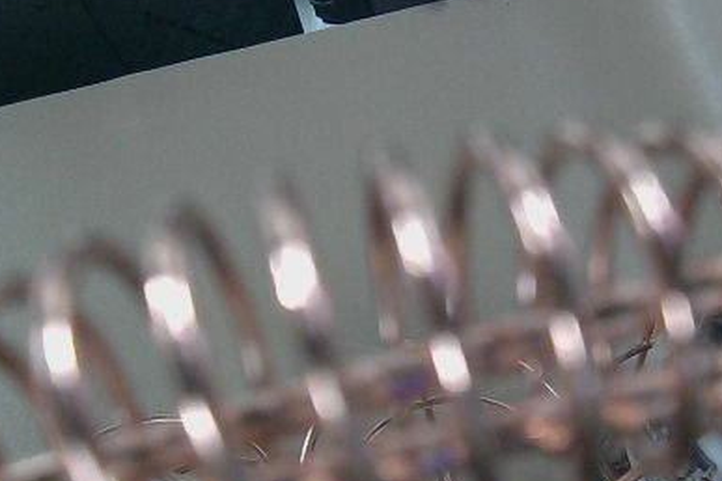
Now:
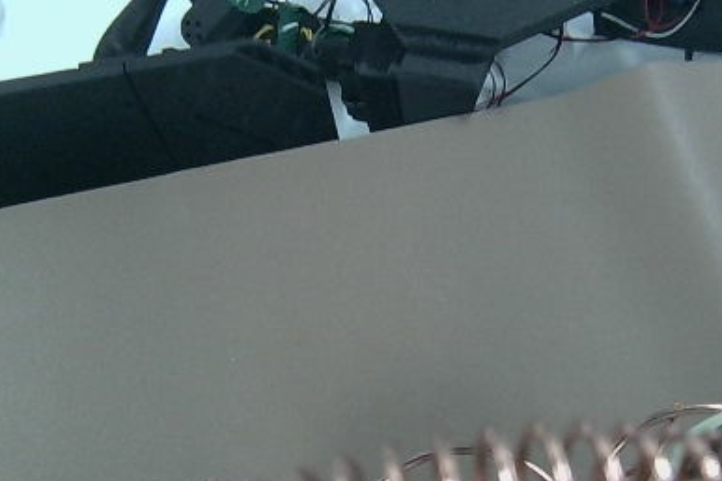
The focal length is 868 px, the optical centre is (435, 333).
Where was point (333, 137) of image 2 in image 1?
[296, 31]
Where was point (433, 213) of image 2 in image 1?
[407, 108]
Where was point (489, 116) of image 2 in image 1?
[468, 2]
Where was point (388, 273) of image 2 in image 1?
[359, 174]
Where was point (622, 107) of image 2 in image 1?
out of view
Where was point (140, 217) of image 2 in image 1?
[86, 125]
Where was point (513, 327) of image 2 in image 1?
[498, 227]
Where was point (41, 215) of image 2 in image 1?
out of view
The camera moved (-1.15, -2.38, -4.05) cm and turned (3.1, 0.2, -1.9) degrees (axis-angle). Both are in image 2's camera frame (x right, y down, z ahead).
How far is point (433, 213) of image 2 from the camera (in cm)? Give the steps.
Same point in image 1: (407, 108)
Lens distortion: small
With the camera's turn undone = (407, 108) rotated by (-3.1, -0.2, 1.9) degrees = (411, 157)
Parallax in y = 157 - 213 = -56 px
Pixels from centre = 157 - 333 = -176 px
Depth = (focal length * move down - pixels from centre * move ahead) / parallax = (868 * (-2.38) - (-176) * (-4.05)) / (-56) = (-2065.84 - 712.8) / (-56) = -2778.64 / (-56) = 49.6 cm
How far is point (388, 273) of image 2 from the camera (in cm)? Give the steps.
Same point in image 1: (359, 174)
Lens distortion: small
With the camera's turn undone = (359, 174) rotated by (-3.1, -0.2, 1.9) degrees = (361, 220)
Parallax in y = 220 - 273 = -53 px
Pixels from centre = 220 - 333 = -113 px
Depth = (focal length * move down - pixels from centre * move ahead) / parallax = (868 * (-2.38) - (-113) * (-4.05)) / (-53) = (-2065.84 - 457.65) / (-53) = -2523.49 / (-53) = 47.6 cm
